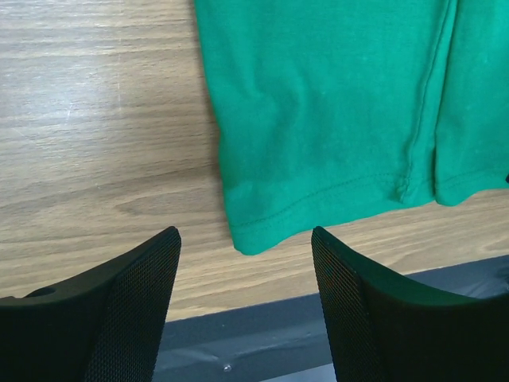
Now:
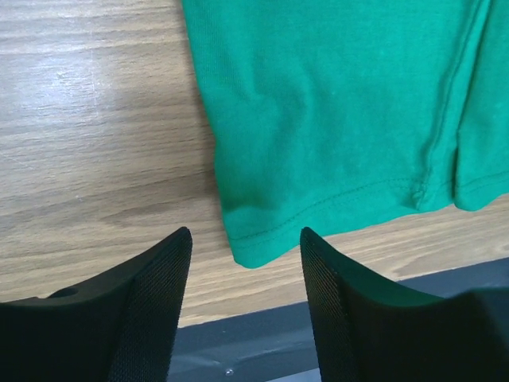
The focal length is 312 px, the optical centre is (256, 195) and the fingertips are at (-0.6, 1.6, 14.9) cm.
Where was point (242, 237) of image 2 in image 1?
[242, 224]
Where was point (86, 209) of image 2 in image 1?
[103, 196]
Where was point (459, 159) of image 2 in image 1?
[437, 158]
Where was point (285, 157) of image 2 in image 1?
[281, 150]
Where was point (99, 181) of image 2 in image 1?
[117, 170]
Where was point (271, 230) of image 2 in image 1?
[269, 218]
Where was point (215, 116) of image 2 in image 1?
[221, 111]
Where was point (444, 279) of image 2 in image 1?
[432, 278]
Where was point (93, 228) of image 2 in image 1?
[108, 215]
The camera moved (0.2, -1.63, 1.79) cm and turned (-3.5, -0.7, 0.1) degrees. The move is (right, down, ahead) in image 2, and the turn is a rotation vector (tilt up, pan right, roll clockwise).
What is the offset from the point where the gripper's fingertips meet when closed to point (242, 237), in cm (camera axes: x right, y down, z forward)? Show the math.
Same point in image 1: (242, 224)
Lens distortion: small
Without the rotation = (242, 224) rotated by (3.5, 0.7, -0.1) degrees = (246, 205)
Shift in y = 205 − 237 = -32 px
Pixels from centre = 205 − 195 = 10 px
Depth = (focal length × move down − pixels from centre × move ahead) ÷ shift = (312 × (-1.63) − 10 × 1.79) ÷ (-32) = (-508.56 − 17.9) ÷ (-32) = -526.46 ÷ (-32) = 16.5 cm
Right of the camera = (x − centre x) × depth ÷ focal length = (242 − 256) × 16.5 ÷ 312 = -0.7 cm
Down from the camera = (y − centre y) × depth ÷ focal length = (237 − 195) × 16.5 ÷ 312 = 2.2 cm
Offset = (right, down, depth) − fingertips = (-0.7, 2.2, 16.5) − (-0.6, 1.6, 14.9) = (-0.1, 0.6, 1.6) cm
Is that point where the fingertips would close? maybe
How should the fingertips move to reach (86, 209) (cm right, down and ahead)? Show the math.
Same point in image 1: (103, 196)
Lens distortion: small
Without the rotation = (103, 196) rotated by (3.5, 0.7, -0.1) degrees = (107, 177)
Shift in y = 177 − 209 = -32 px
Pixels from centre = 177 − 195 = -18 px
Depth = (focal length × move down − pixels from centre × move ahead) ÷ shift = (312 × (-1.63) − (-18) × 1.79) ÷ (-32) = (-508.56 − (-32.22)) ÷ (-32) = -476.34 ÷ (-32) = 14.9 cm
Right of the camera = (x − centre x) × depth ÷ focal length = (86 − 256) × 14.9 ÷ 312 = -8.1 cm
Down from the camera = (y − centre y) × depth ÷ focal length = (209 − 195) × 14.9 ÷ 312 = 0.7 cm
Offset = (right, down, depth) − fingertips = (-8.1, 0.7, 14.9) − (-0.6, 1.6, 14.9) = (-7.5, -0.9, 0.0) cm
Is that point where the fingertips would close? no
